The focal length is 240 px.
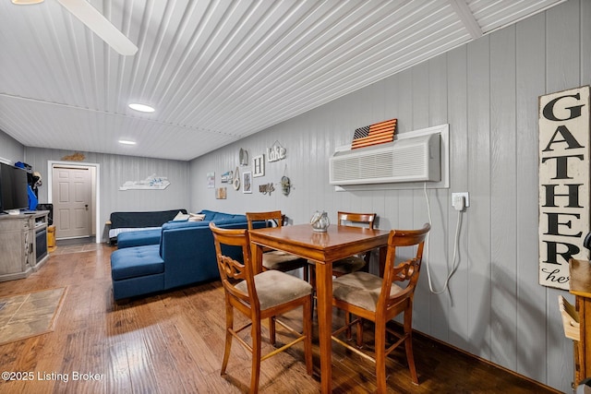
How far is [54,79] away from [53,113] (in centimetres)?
128

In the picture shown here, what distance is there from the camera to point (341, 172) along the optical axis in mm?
2459

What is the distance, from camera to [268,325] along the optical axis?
2.22 meters

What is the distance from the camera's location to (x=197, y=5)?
1388mm

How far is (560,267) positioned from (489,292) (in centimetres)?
41

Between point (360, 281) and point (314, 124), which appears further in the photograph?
point (314, 124)

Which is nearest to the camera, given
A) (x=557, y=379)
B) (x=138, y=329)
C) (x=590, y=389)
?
(x=590, y=389)

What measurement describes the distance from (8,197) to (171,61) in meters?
3.59

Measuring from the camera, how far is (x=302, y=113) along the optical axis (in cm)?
317

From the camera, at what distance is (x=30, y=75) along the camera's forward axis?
213cm

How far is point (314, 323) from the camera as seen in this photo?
2.22m

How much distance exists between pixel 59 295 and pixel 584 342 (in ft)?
13.9

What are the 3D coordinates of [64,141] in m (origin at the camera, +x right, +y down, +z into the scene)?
(-4.59, -1.10, 4.76)

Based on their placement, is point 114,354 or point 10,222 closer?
point 114,354

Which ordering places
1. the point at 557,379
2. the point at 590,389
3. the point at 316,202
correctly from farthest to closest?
the point at 316,202, the point at 557,379, the point at 590,389

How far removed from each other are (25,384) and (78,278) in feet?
7.66

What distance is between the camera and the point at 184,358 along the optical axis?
1.74m

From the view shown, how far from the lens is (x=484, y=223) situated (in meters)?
1.68

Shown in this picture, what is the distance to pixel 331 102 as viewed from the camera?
2.78 m

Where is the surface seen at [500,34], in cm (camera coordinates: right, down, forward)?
(137, -109, 160)

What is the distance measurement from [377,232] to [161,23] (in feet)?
6.82

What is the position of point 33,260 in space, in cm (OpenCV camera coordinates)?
(-390, 95, 357)

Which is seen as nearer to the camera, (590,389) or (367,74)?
(590,389)
